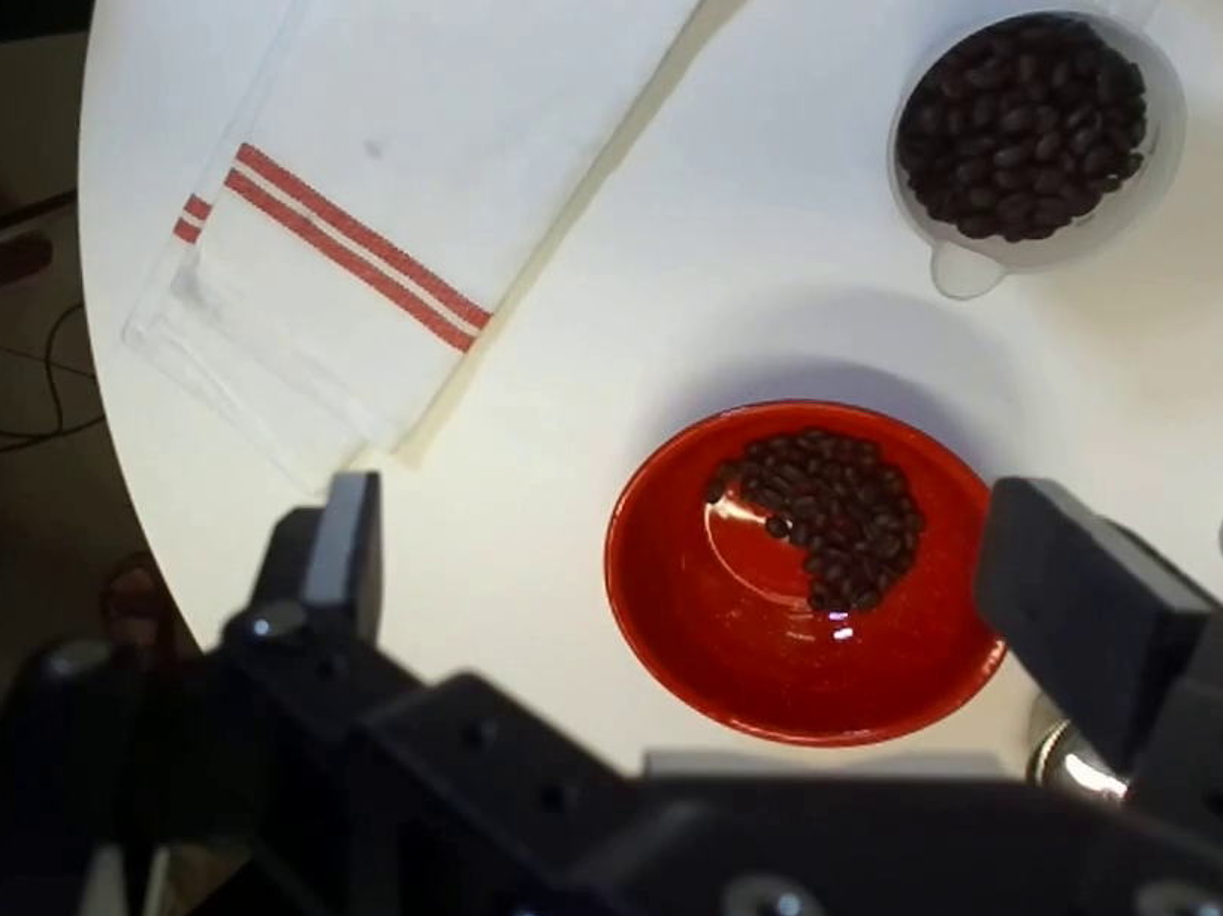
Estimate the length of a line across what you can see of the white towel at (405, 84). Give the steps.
True size ≈ 14.7 cm
Edge pixels: (289, 11), (572, 191)
Apparent size = √((572 − 289)² + (191 − 11)²) = 335 px
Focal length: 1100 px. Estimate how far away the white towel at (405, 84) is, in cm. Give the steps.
Distance = focal length × true size ÷ apparent size = 1100 × 14.7 ÷ 335 = 48.3 cm
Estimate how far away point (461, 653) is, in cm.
60.4
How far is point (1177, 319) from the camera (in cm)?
43.0
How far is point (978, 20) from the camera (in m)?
0.409
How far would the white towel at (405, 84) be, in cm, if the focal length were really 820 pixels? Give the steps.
Distance = focal length × true size ÷ apparent size = 820 × 14.7 ÷ 335 = 36.0 cm
